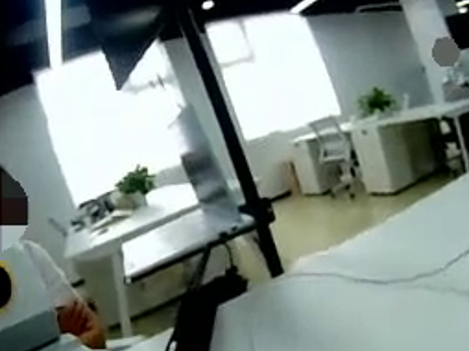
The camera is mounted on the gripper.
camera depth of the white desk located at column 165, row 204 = 113.8 in
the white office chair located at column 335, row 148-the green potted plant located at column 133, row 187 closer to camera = the green potted plant
